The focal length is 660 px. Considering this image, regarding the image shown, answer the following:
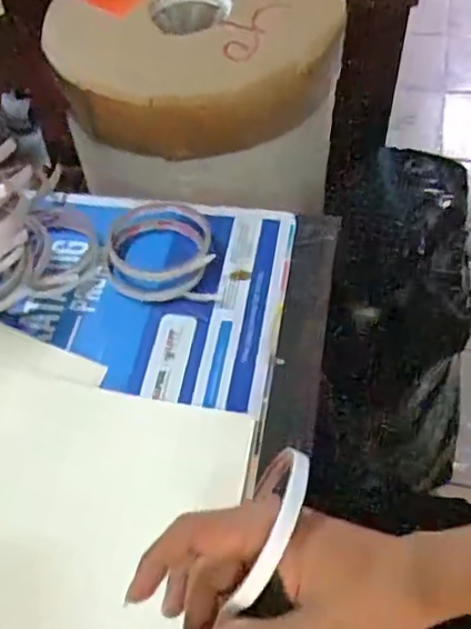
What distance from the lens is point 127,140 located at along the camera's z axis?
0.627 m

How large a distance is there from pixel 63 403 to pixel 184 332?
101 mm

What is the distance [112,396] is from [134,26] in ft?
1.290

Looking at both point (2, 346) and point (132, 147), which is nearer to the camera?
point (2, 346)

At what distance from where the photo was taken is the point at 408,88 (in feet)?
6.397

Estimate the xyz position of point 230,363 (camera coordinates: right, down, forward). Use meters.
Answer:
(-0.004, 0.035, 0.464)

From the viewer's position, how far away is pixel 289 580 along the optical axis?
30.7 cm

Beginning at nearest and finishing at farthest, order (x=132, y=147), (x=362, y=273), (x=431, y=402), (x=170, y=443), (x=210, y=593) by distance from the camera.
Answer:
(x=210, y=593) < (x=170, y=443) < (x=132, y=147) < (x=362, y=273) < (x=431, y=402)

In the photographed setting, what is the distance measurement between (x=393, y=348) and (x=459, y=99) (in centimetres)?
139.7

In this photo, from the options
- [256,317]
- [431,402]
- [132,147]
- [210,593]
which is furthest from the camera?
[431,402]

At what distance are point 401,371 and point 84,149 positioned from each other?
501mm

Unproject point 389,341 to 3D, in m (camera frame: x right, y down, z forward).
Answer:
(0.197, 0.035, 0.865)

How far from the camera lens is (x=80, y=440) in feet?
1.448

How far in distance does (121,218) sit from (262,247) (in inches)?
4.75

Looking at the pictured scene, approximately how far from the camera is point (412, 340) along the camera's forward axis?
86.7 cm

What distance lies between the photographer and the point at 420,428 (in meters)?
0.946

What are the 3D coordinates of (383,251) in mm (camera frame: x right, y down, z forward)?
(184, -78, 844)

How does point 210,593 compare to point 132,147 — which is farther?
point 132,147

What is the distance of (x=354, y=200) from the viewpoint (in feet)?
2.802

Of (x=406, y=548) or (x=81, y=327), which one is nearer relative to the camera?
(x=406, y=548)

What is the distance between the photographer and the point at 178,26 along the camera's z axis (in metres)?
0.692

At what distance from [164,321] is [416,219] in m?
0.510

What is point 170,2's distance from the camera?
671mm
